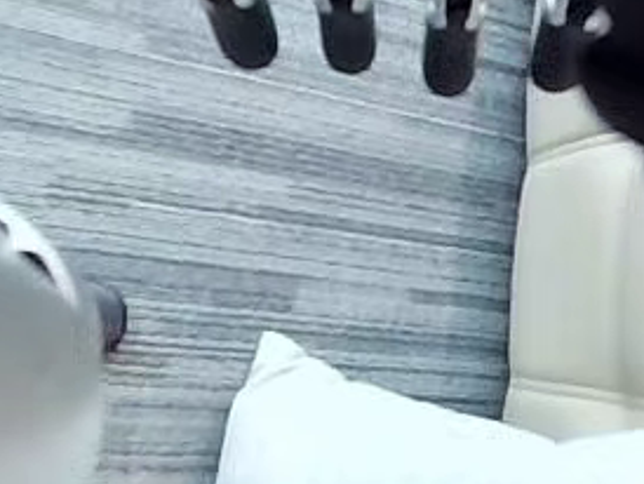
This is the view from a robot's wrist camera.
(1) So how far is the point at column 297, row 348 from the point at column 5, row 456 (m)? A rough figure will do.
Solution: 0.44
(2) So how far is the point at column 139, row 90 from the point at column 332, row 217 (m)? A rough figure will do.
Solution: 0.18
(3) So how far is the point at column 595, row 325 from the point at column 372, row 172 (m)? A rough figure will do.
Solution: 0.24
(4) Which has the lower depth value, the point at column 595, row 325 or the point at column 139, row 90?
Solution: point at column 595, row 325
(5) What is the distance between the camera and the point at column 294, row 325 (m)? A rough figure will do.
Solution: 0.60
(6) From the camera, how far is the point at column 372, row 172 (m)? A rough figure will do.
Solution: 0.62
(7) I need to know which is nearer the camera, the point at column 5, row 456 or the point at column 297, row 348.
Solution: point at column 5, row 456
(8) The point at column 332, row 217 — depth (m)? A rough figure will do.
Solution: 0.61
